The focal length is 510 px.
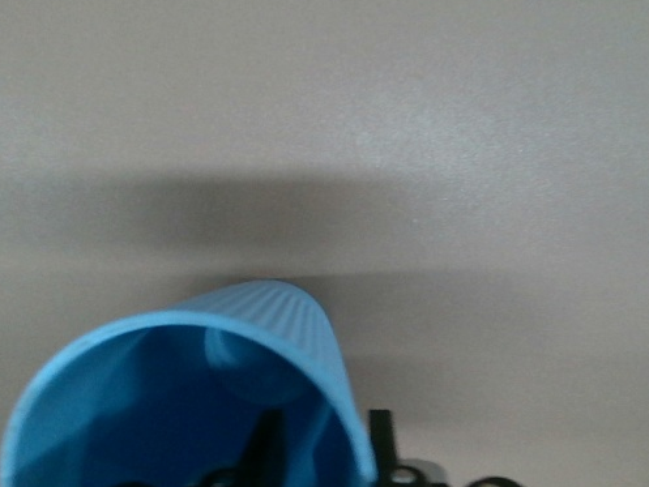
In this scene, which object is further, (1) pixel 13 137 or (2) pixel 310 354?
(1) pixel 13 137

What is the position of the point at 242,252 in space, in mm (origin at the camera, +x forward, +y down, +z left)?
(214, 4, 34)

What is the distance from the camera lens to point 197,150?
0.688 feet

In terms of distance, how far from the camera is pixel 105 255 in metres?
0.22

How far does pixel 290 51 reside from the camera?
0.20 meters

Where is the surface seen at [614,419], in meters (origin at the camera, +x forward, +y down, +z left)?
(0.216, 0.079, -0.130)

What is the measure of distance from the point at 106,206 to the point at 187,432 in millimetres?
98

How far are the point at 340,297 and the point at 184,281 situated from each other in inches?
2.59

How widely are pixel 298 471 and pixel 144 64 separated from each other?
0.17m

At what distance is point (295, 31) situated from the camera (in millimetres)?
202

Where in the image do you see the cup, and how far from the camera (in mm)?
(186, 435), 177 mm

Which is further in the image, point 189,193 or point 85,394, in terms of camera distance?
point 189,193

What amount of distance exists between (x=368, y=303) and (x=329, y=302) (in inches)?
0.66

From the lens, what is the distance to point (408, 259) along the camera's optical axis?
0.21 meters

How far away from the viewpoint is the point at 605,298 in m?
0.21

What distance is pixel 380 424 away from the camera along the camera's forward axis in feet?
0.48

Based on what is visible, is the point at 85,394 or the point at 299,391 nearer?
the point at 85,394

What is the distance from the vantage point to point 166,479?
0.16m
